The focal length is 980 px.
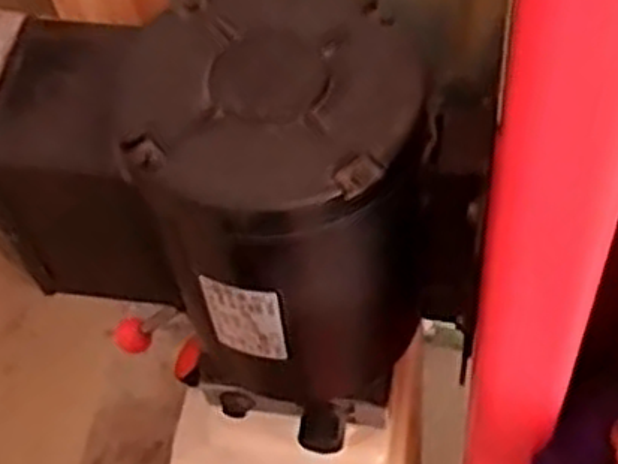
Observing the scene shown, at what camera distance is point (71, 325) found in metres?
1.713

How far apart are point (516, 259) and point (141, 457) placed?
1.284m

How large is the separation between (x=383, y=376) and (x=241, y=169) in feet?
0.747

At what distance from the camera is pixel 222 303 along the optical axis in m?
0.531

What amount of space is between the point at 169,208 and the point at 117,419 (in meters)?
1.210

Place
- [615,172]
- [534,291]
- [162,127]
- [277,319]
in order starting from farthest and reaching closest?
1. [277,319]
2. [162,127]
3. [534,291]
4. [615,172]

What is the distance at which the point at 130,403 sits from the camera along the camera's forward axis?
64.41 inches

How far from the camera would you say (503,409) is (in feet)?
1.719

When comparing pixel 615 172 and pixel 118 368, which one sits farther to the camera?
pixel 118 368

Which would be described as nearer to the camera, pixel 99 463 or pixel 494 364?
pixel 494 364

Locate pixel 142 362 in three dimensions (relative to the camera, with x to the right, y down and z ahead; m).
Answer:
(-0.277, 0.219, 1.652)

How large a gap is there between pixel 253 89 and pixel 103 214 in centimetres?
13.7

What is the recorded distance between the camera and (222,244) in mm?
490

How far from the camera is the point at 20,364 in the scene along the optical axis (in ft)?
5.523

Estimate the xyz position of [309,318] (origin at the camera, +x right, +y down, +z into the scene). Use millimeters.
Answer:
(0, 49, 553)

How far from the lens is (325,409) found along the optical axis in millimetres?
639

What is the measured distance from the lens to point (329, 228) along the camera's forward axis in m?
0.473

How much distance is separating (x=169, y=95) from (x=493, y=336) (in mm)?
196

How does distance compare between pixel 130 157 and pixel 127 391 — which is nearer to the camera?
pixel 130 157

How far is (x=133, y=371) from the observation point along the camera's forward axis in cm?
164.3

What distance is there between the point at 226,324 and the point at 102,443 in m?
1.144

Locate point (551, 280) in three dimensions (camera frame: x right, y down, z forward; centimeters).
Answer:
(10.6, 2.1, 42.3)

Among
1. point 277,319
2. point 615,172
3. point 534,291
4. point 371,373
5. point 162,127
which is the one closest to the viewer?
point 615,172
